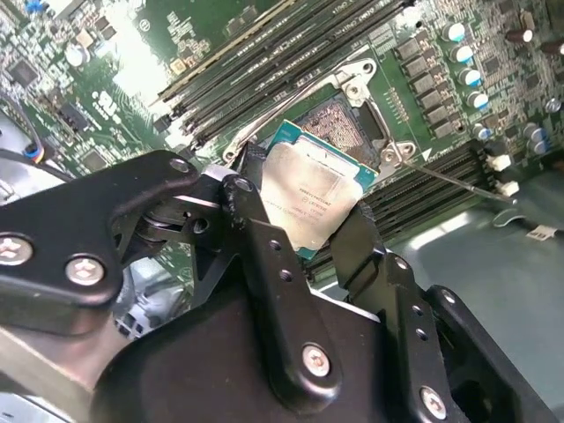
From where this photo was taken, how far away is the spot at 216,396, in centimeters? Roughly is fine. 6
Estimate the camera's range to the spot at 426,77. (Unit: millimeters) 189
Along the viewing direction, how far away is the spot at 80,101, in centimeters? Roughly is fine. 20
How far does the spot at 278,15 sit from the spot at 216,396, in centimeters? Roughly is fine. 18
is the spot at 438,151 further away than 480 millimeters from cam No
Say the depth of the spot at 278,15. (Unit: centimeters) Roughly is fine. 18
